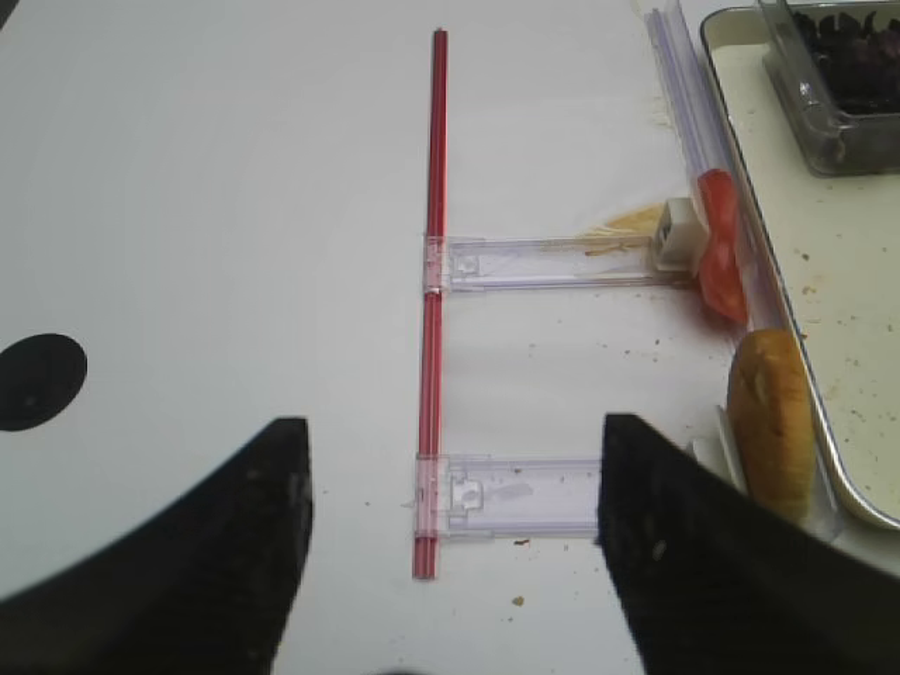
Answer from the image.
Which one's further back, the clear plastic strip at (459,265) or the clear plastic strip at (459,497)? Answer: the clear plastic strip at (459,265)
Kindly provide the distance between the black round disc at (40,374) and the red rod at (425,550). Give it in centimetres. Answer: approx. 24.0 cm
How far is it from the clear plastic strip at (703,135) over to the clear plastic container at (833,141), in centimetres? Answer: approx. 7.6 cm
